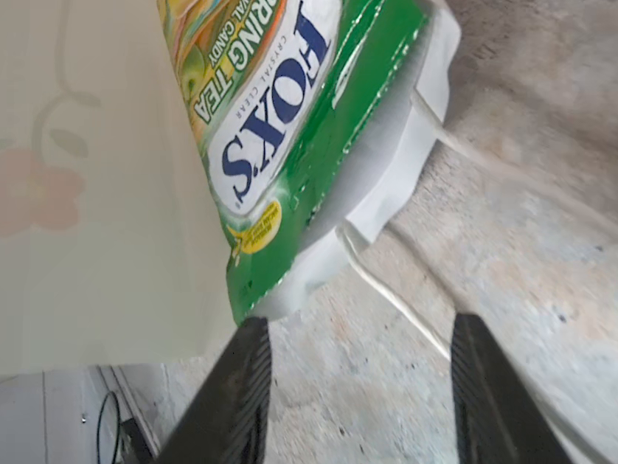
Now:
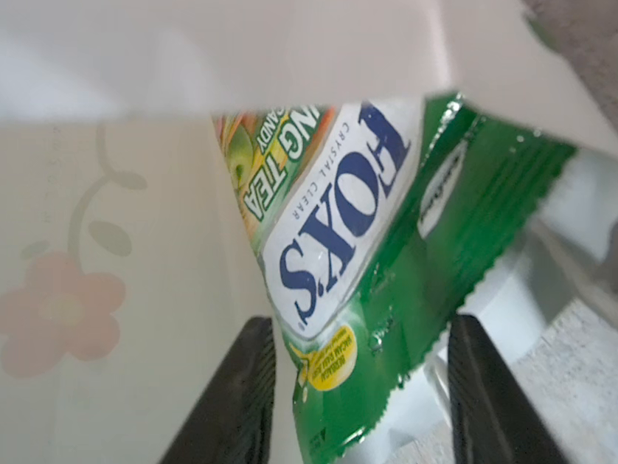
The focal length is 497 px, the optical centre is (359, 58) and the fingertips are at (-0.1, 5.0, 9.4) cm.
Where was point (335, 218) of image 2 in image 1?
[270, 113]
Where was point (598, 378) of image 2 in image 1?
[458, 206]
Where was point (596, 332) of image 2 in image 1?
[459, 172]
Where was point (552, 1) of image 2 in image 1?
out of view
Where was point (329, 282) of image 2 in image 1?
[262, 165]
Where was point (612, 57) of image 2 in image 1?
out of view
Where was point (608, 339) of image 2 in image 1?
[466, 176]
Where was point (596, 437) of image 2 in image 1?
[456, 250]
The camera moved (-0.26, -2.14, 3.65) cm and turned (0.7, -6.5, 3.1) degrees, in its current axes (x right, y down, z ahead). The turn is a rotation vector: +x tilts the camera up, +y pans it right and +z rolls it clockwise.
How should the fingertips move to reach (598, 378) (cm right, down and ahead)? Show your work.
Same point in image 1: (458, 206)
Lens distortion: small
With the camera's turn undone = (458, 206) rotated by (-0.7, 6.5, -3.1) degrees = (527, 210)
Parallax in y = 210 - 378 = -168 px
Pixels from centre = 210 - 58 = 152 px
Depth = (focal length × move down - pixels from centre × move ahead) / parallax = (497 × (-2.14) - 152 × 3.65) / (-168) = (-1063.58 - 554.8) / (-168) = -1618.38 / (-168) = 9.6 cm
Right of the camera ≈ 4.7 cm
Down from the camera ≈ 5.8 cm
From the fingertips = (right, down, depth) - fingertips = (4.7, 5.8, 9.6) - (-0.1, 5.0, 9.4) = (4.8, 0.8, 0.2) cm
Between the fingers? maybe
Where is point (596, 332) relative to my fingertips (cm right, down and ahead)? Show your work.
Same point in image 1: (459, 172)
Lens distortion: small
With the camera's turn undone = (459, 172) rotated by (-0.7, 6.5, -3.1) degrees = (526, 175)
Parallax in y = 175 - 332 = -157 px
Pixels from centre = 175 - 58 = 117 px
Depth = (focal length × move down - pixels from centre × move ahead) / parallax = (497 × (-2.14) - 117 × 3.65) / (-157) = (-1063.58 - 427.05) / (-157) = -1490.63 / (-157) = 9.5 cm
Right of the camera ≈ 4.6 cm
Down from the camera ≈ 4.9 cm
From the fingertips = (right, down, depth) - fingertips = (4.6, 4.9, 9.5) - (-0.1, 5.0, 9.4) = (4.7, -0.1, 0.1) cm
Between the fingers? maybe
